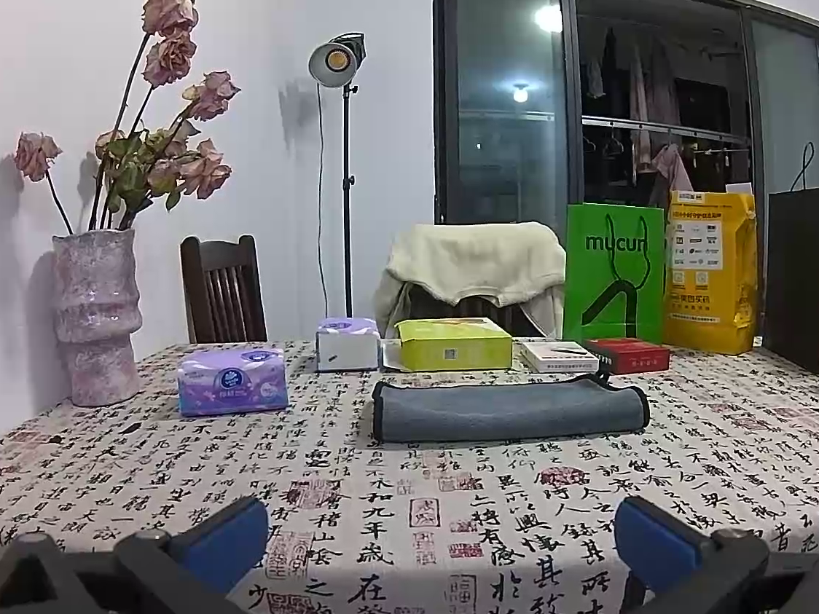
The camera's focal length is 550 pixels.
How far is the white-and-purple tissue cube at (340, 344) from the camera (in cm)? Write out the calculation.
Actual span: about 10.1 cm
Endpoints: (316, 345), (381, 343)
Span in pixels = sqrt((381 - 316)^2 + (345 - 343)^2) = 65 px
Depth = focal length * actual span / span in pixels = 550 * 10.1 / 65 = 85.5 cm
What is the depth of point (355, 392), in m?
0.744
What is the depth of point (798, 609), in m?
0.062
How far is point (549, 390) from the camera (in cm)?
63.3
